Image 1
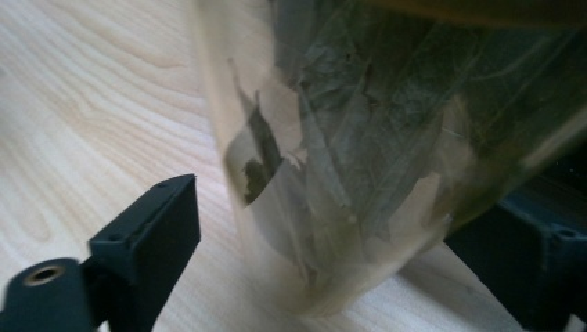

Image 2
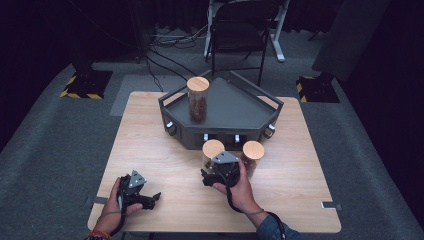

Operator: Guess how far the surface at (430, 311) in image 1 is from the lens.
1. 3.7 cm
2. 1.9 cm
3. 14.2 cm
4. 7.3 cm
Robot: 3
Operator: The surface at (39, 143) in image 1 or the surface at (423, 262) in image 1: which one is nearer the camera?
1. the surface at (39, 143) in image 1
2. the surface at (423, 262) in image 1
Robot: 2
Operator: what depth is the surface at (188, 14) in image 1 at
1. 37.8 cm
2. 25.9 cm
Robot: 2
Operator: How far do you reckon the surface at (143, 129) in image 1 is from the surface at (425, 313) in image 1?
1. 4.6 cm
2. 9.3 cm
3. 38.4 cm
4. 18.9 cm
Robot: 4
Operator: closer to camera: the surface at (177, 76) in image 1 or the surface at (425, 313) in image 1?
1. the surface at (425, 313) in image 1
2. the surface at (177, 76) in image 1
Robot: 1
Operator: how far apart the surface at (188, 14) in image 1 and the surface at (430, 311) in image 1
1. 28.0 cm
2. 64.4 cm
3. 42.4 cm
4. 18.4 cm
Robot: 1
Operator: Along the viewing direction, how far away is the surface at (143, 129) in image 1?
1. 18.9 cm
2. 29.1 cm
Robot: 1
